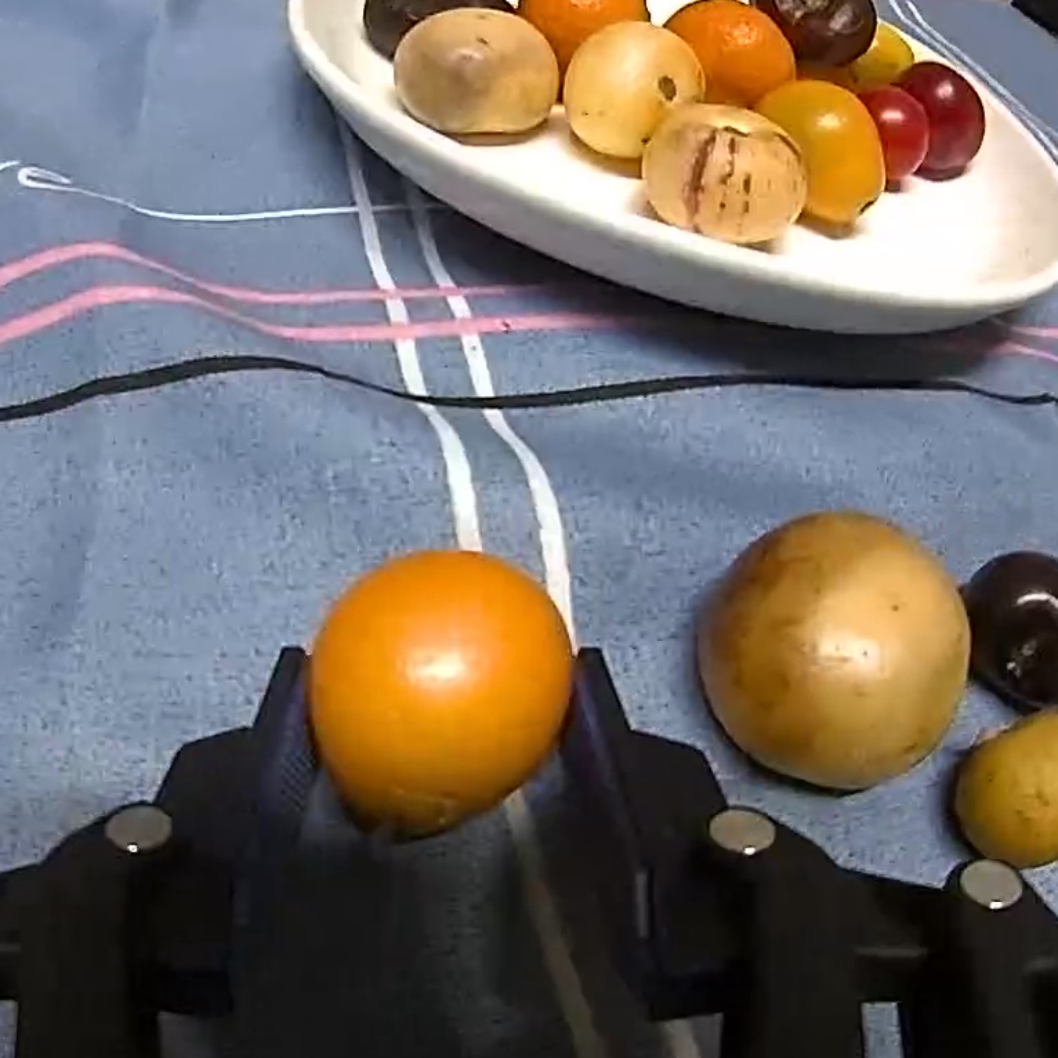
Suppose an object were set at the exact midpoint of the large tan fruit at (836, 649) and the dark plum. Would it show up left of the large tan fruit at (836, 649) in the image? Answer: no
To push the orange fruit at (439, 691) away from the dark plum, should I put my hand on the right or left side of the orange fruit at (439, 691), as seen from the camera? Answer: right
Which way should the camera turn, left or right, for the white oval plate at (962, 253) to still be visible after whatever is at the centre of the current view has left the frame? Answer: right
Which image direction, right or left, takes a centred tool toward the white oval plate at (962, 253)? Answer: right
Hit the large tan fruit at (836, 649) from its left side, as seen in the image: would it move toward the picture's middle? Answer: no
